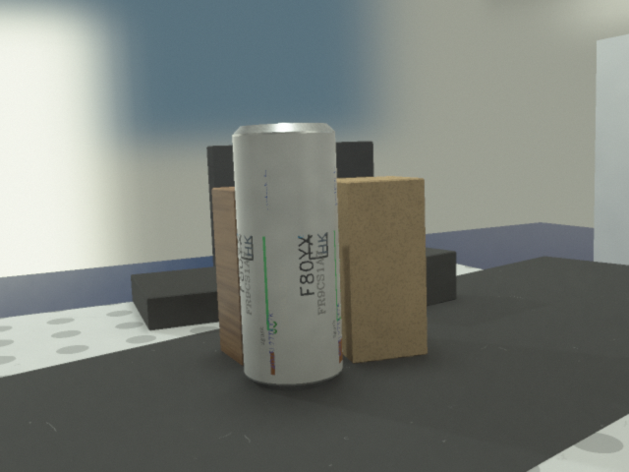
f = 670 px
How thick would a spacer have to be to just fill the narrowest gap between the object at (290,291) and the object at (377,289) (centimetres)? 1 centimetre
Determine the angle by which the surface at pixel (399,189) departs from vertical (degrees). 0 deg
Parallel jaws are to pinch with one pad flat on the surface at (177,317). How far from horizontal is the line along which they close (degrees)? 0 deg
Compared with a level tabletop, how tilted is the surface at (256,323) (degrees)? 90 deg
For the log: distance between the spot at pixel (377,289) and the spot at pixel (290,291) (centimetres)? 7 centimetres
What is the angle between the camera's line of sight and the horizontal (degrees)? 7 deg
